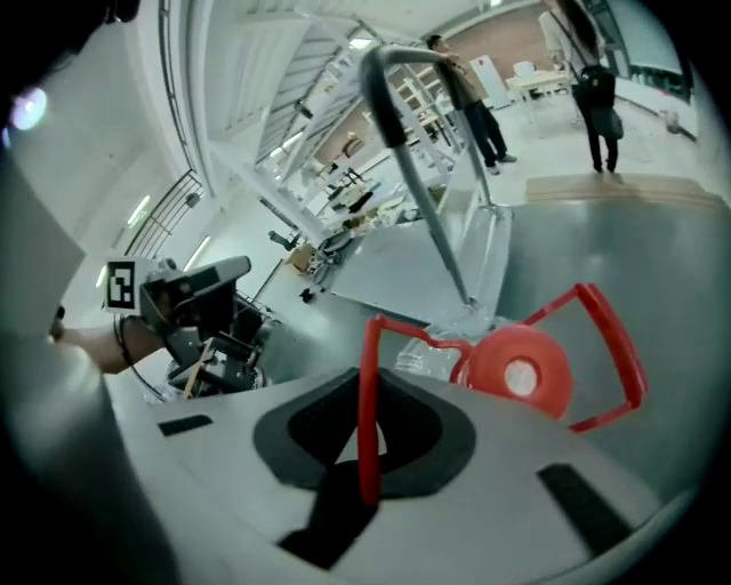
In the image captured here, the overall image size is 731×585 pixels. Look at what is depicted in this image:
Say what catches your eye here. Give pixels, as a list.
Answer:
- red handle [368,394]
- cap [519,374]

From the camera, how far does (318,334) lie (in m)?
1.442

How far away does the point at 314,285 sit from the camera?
218.5 cm

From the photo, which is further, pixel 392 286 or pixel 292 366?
pixel 292 366

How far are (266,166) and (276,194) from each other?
47.3cm

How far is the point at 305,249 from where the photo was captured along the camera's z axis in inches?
99.88

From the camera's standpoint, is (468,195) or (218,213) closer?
(468,195)

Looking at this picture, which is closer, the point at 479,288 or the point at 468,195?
the point at 468,195

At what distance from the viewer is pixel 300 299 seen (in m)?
2.217

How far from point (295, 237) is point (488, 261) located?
5.513 m

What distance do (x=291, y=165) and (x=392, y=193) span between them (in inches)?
46.80

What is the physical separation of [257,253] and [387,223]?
505.0 centimetres

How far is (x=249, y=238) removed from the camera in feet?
16.176

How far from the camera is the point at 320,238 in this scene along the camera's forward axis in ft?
8.254

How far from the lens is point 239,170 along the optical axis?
5.758 feet

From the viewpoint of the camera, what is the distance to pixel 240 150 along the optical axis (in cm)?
163.8

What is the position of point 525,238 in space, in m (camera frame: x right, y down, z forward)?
(0.765, -0.239, 0.649)

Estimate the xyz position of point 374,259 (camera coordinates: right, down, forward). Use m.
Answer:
(0.039, -0.186, 1.157)
